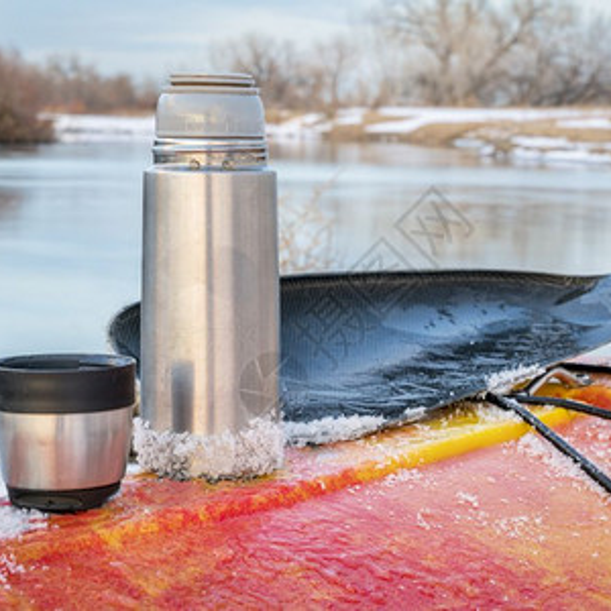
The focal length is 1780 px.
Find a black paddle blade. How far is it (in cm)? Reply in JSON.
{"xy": [424, 332], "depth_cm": 156.1}
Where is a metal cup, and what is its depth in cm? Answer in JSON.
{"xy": [62, 426], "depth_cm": 104.0}
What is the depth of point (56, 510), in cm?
107.1
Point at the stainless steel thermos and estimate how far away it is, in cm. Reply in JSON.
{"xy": [210, 261], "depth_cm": 112.2}
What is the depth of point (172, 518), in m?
1.088
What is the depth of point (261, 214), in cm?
113.7
